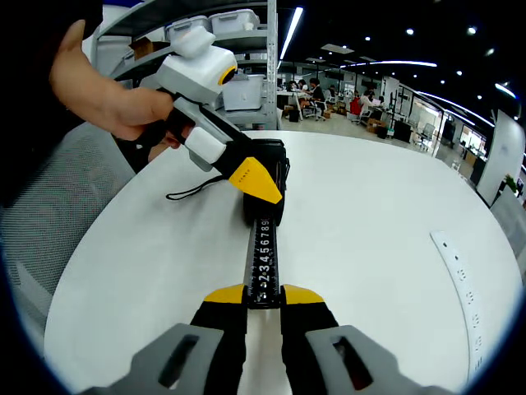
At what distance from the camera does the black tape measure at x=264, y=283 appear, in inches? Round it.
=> The depth is 5 in.
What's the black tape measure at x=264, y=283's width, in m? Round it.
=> Roughly 0.02 m.
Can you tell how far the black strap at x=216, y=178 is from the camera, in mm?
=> 278 mm, roughly.
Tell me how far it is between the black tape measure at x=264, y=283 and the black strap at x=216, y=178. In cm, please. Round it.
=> Best guess: 21 cm.
